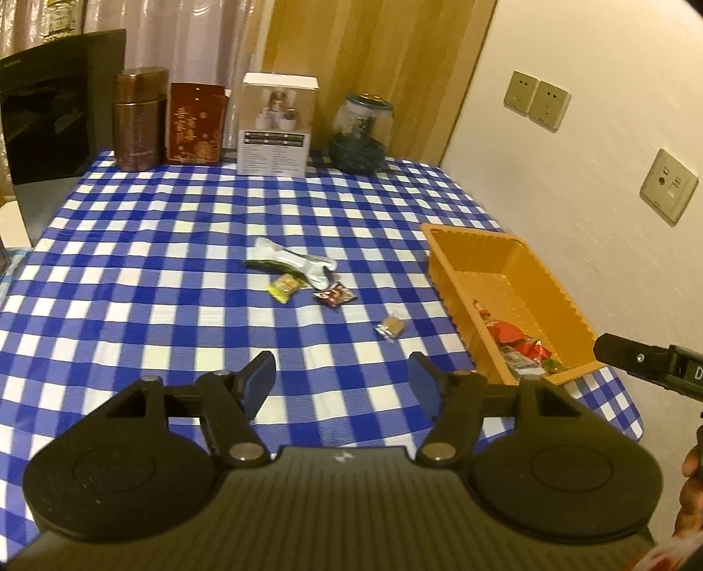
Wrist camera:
**Question:** I need to know: is the yellow packet at (286, 287) over 240 millimetres from the camera? True or false?
**Answer:** true

**Question:** Is the dark red packet at (334, 295) nearer to the camera than the white carton at (278, 125), or the other way round? Reply in plain English.
**Answer:** Between the white carton at (278, 125) and the dark red packet at (334, 295), the one more in the foreground is the dark red packet.

**Question:** depth from camera for the red box at (196, 124)
Roughly is fine. Reply in plain English.
**Answer:** Seen from the camera, the red box at (196, 124) lies at a depth of 520 millimetres.

**Question:** dist the red box at (196, 124) to the orange tray at (567, 303)? Roughly is fine. Reply in plain English.
**Answer:** The Euclidean distance from the red box at (196, 124) to the orange tray at (567, 303) measures 693 millimetres.

**Question:** Quick one: the brown canister at (137, 125) nearer the lens than the spot at pixel (310, 276)? True or false?
**Answer:** false

**Question:** What's the distance between the yellow packet at (286, 287) and the dark red packet at (334, 295)? Roughly is fine. Reply in plain English.
**Answer:** The yellow packet at (286, 287) and the dark red packet at (334, 295) are 58 millimetres apart.

**Question:** camera to the small brown sweet at (392, 326) distance pls
Roughly is fine. Reply in plain English.
**Answer:** The small brown sweet at (392, 326) appears at a camera distance of 367 millimetres.

**Question:** Which is the far one, the orange tray at (567, 303) or the spot at pixel (498, 239)? Reply in plain English.
**Answer:** Checking the orange tray at (567, 303) against the spot at pixel (498, 239), the farther from the camera turns out to be the spot at pixel (498, 239).

